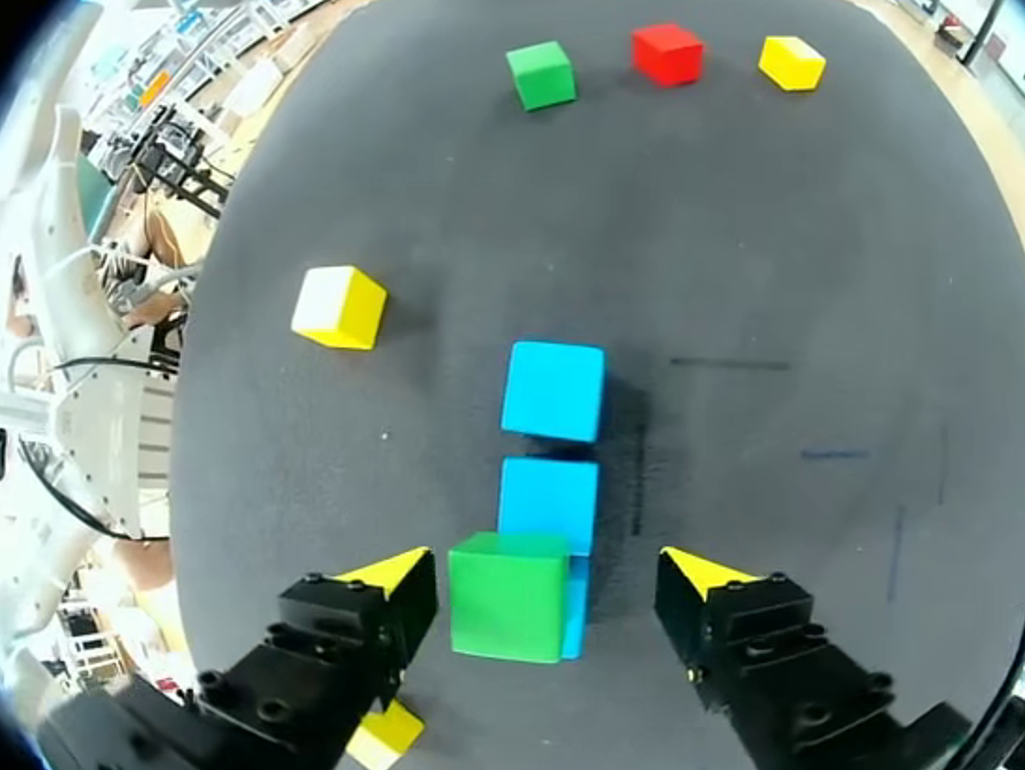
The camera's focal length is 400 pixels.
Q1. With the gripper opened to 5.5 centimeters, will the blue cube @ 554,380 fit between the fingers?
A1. Yes

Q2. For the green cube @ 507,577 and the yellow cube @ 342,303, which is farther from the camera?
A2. The yellow cube

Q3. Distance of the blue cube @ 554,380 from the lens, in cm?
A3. 13 centimeters

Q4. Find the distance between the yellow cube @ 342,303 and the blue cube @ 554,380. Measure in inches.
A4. 4 inches

